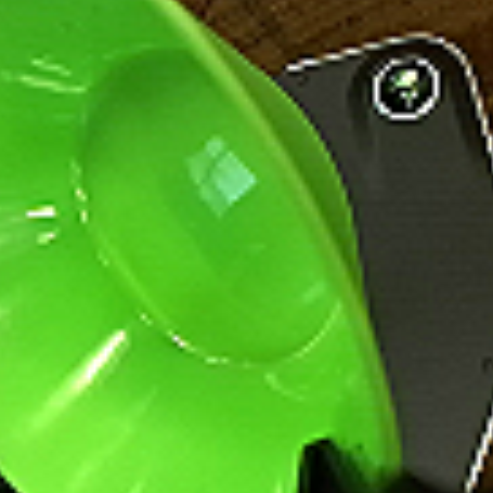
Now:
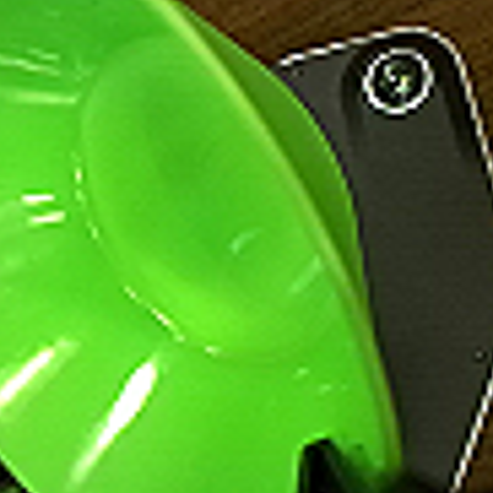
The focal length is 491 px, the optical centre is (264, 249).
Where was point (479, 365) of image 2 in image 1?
[490, 375]
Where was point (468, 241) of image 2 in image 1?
[477, 247]
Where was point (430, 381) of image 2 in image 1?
[440, 390]
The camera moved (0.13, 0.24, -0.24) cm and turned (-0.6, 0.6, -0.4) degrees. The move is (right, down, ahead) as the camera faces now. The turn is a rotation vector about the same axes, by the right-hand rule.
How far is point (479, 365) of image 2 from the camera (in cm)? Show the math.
Same point in image 1: (490, 375)
Lens distortion: small
Without the rotation = (490, 375) rotated by (0.6, -0.6, 0.4) degrees = (482, 370)
Disparity in y = 370 - 365 = 5 px, too small to triangulate
Estimated depth: about 41.9 cm
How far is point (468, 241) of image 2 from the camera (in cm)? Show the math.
Same point in image 1: (477, 247)
Lens distortion: small
Without the rotation = (477, 247) rotated by (0.6, -0.6, 0.4) degrees = (471, 243)
Disparity in x = 471 - 468 = 3 px, too small to triangulate
Estimated depth: about 42.0 cm
